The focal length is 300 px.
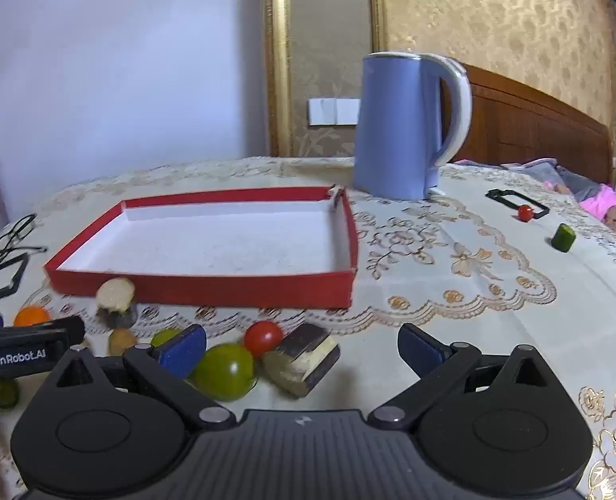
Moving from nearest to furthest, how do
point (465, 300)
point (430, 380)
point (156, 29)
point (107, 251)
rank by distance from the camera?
1. point (430, 380)
2. point (465, 300)
3. point (107, 251)
4. point (156, 29)

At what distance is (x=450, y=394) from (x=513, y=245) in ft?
1.097

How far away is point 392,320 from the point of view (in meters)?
0.214

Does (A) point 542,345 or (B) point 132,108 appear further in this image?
(B) point 132,108

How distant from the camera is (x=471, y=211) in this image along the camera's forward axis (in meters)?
0.403

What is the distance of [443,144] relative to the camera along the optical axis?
38.0 centimetres

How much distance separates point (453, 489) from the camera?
33mm

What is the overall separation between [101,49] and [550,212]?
4.400 ft

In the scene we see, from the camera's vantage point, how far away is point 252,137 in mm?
953

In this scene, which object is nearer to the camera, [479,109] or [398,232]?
[398,232]

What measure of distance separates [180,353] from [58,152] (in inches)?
46.32

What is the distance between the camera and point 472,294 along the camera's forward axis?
0.236 metres

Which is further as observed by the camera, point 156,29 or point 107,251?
point 156,29

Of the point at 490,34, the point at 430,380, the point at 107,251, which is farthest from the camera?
the point at 490,34

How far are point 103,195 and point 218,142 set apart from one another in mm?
499

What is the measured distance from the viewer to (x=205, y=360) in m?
0.152

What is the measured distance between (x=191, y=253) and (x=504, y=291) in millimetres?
319

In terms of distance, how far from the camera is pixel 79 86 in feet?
2.286

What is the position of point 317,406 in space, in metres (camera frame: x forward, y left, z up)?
(0.153, -0.006, -0.089)

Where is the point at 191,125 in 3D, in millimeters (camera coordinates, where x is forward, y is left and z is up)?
(883, 388, 419)

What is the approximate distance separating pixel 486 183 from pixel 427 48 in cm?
70.8

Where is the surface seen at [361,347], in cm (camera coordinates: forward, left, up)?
(19.3, -3.7, -6.6)

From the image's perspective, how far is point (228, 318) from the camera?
8.61 inches
